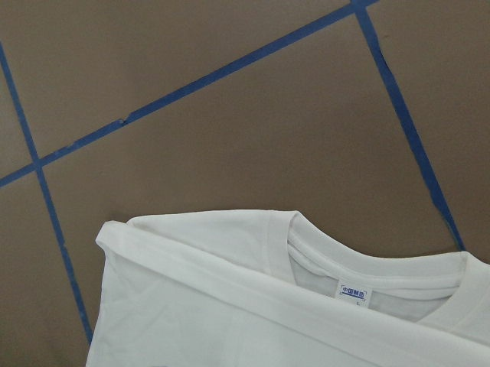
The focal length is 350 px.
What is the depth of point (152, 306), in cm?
37.1
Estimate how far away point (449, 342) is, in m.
0.29
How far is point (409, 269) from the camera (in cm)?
30.8
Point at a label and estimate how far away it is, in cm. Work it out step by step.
Location: (354, 293)
Edge pixels: (337, 288), (370, 298)
Apparent size = sqrt((370 - 337)^2 + (298 - 288)^2) = 34 px
Physical size ≈ 3.0 cm
Depth = focal length * physical size / apparent size = 350 * 3.0 / 34 = 30.9 cm
